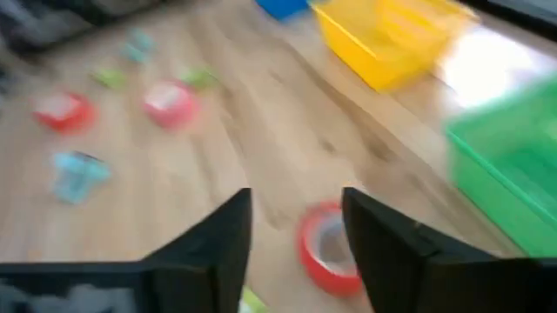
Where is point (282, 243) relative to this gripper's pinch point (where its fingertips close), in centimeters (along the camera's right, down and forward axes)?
(-0.6, 5.2, 11.9)

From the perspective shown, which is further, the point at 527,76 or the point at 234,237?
the point at 527,76

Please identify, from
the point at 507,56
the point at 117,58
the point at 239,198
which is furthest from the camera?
the point at 117,58

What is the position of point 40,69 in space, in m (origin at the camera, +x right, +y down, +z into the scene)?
(-0.438, -0.160, 0.518)

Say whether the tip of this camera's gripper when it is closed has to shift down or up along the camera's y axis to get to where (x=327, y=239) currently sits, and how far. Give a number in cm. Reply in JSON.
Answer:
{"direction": "down", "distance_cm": 4.7}

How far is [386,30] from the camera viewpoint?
1.247 ft

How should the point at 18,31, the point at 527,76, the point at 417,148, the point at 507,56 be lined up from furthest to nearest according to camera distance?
1. the point at 18,31
2. the point at 507,56
3. the point at 527,76
4. the point at 417,148

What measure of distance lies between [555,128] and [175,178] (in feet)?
1.13

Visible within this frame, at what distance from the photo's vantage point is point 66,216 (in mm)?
295

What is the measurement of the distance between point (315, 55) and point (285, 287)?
29.5cm

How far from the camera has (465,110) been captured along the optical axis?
0.901 feet

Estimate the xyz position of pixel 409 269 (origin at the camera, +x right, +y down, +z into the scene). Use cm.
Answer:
(3.1, 2.7, 6.6)

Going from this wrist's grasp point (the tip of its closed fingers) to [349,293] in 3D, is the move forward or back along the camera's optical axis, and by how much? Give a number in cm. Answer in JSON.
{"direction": "forward", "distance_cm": 8.7}

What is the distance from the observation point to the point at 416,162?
0.25 metres

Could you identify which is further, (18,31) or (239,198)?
(18,31)

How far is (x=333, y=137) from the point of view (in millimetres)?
288

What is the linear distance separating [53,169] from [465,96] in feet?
1.57

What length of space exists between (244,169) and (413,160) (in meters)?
0.16

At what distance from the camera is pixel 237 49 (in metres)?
0.43

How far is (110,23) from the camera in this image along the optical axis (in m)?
0.59

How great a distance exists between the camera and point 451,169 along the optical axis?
240 mm

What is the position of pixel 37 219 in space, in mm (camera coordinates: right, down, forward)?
(-257, 68, 301)

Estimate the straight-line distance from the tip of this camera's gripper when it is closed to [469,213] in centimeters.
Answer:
17.3

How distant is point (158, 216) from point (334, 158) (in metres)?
0.18

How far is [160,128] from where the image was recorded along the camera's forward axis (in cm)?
35.4

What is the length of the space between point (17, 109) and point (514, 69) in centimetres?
69.9

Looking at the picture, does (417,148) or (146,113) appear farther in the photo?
(146,113)
